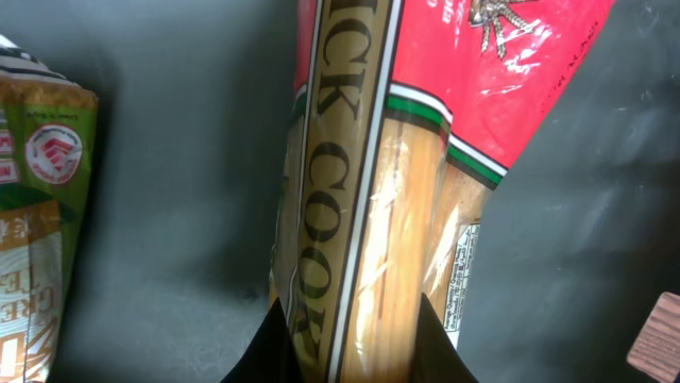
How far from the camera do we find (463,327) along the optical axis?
12.2 cm

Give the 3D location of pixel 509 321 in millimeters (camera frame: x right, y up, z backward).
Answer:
(61, -47, -123)

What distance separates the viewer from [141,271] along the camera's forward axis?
10.8cm

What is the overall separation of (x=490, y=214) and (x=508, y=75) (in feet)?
0.179

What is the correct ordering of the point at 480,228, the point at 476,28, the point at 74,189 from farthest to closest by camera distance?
the point at 480,228 > the point at 74,189 > the point at 476,28

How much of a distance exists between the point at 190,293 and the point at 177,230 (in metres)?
0.021

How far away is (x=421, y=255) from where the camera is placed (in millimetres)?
62

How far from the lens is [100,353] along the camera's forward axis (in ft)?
0.357

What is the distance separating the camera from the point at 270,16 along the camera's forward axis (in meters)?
0.107

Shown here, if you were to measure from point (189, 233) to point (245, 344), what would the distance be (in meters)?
0.041

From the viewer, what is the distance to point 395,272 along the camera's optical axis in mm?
58

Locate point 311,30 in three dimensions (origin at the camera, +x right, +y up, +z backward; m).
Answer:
(-0.005, 0.029, -0.061)

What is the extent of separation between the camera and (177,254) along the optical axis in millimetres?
109

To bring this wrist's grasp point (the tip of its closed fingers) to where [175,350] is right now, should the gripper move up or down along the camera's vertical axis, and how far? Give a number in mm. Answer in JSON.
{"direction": "down", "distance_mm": 18}

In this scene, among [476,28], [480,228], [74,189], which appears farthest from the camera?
[480,228]

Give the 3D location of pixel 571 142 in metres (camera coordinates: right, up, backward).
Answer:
(0.081, 0.018, -0.121)

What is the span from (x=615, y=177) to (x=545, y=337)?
0.207 ft

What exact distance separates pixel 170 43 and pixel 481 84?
0.091 m

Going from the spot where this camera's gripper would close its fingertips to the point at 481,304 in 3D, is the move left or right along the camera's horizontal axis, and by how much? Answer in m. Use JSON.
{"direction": "right", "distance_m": 0.051}

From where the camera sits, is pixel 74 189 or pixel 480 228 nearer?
pixel 74 189

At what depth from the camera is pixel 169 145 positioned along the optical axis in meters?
0.107

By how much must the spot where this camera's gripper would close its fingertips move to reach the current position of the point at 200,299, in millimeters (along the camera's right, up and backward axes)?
(-45, -1, -16)

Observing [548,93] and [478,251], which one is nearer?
[548,93]

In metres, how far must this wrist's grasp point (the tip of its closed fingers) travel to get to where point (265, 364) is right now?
0.039

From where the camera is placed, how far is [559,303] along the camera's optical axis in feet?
0.404

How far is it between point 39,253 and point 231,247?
0.154 ft
